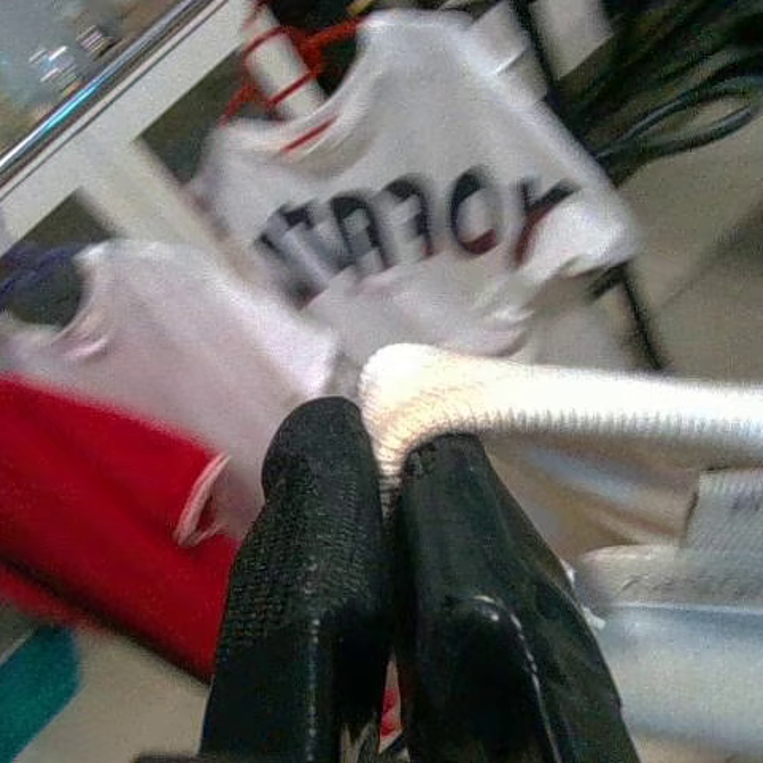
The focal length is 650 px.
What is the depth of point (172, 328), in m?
0.591
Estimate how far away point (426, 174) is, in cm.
64.7
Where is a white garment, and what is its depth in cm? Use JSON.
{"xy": [415, 210], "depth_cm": 68.3}
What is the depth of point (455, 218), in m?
0.673
